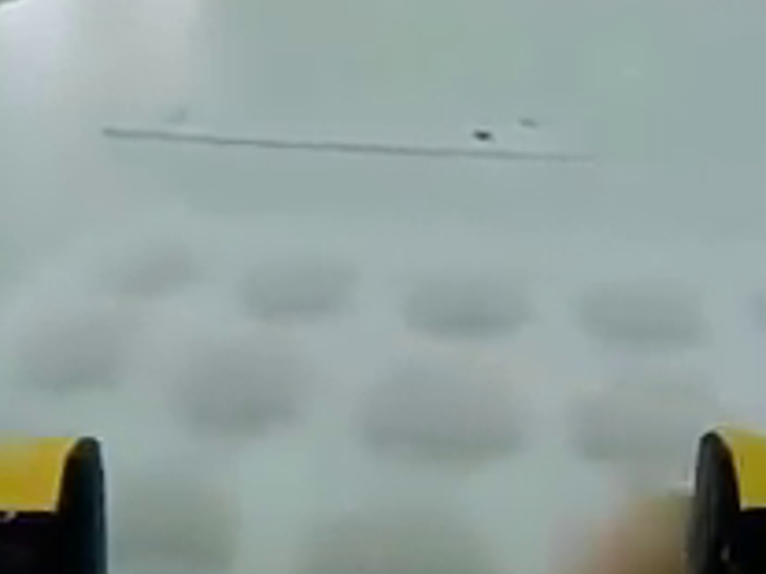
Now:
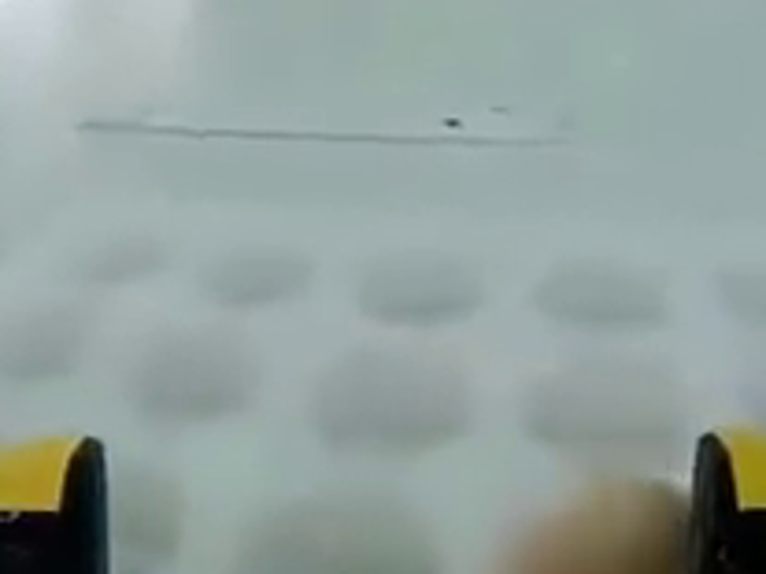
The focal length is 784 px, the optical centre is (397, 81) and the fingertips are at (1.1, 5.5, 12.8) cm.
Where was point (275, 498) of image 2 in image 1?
[325, 513]
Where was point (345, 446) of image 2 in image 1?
[394, 462]
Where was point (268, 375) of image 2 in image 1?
[313, 390]
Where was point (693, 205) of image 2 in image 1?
[720, 222]
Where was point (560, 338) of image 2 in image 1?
[601, 356]
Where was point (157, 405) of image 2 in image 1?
[202, 418]
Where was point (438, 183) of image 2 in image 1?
[468, 197]
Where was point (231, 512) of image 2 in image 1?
[283, 528]
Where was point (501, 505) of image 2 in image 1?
[553, 522]
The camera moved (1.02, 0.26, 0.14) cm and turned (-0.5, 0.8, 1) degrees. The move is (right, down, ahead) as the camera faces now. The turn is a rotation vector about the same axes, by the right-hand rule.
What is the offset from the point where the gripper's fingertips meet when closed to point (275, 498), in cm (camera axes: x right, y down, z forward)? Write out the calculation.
In image 1: (325, 513)
Lens distortion: too large to triangulate
Estimated depth ≈ 15.1 cm
Right of the camera ≈ -2.6 cm
Down from the camera ≈ 9.0 cm
From the fingertips = (right, down, depth) − fingertips = (-2.6, 9.0, 15.1) − (1.1, 5.5, 12.8) = (-3.7, 3.5, 2.3) cm
Would the fingertips close on that exact spot? no
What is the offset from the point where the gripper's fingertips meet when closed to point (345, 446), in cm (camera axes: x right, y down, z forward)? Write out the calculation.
In image 1: (394, 462)
Lens distortion: too large to triangulate
Estimated depth ≈ 16.7 cm
Right of the camera ≈ -1.2 cm
Down from the camera ≈ 8.4 cm
From the fingertips = (right, down, depth) − fingertips = (-1.2, 8.4, 16.7) − (1.1, 5.5, 12.8) = (-2.3, 2.9, 3.9) cm
Would the fingertips close on that exact spot? no
